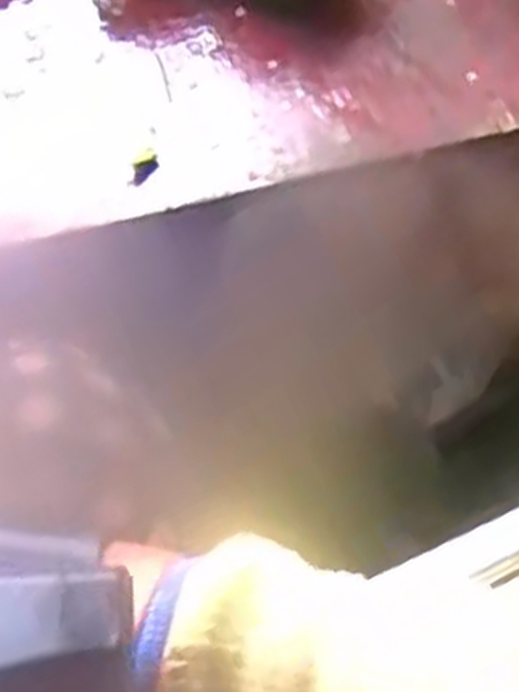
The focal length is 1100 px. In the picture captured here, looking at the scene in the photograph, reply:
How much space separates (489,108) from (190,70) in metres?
0.144

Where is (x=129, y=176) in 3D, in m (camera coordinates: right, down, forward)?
(-0.060, -0.078, 0.513)

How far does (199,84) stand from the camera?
0.534 meters

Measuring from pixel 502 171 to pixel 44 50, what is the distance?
0.257 metres

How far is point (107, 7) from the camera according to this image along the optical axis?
0.580m

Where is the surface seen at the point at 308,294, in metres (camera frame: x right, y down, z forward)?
(0.028, -0.029, 0.628)

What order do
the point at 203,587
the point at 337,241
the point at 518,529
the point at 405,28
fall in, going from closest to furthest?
the point at 203,587, the point at 518,529, the point at 405,28, the point at 337,241

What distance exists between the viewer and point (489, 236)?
635 mm

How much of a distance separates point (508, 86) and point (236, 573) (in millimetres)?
340

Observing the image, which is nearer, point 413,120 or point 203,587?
point 203,587

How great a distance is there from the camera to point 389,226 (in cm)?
62.2

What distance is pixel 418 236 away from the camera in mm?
628

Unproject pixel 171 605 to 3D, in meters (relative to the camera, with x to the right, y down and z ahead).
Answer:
(-0.020, 0.060, 0.251)

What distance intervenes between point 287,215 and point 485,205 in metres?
0.116

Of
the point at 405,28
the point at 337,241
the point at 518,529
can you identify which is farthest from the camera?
the point at 337,241

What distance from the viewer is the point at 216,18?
0.572 m

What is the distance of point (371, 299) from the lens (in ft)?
2.097

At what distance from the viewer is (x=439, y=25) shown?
1.789 feet

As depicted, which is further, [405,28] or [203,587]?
[405,28]

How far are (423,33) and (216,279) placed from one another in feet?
0.542

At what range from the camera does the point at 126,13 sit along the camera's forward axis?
0.585 m

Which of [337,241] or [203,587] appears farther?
[337,241]

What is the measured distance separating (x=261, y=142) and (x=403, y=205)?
139 mm
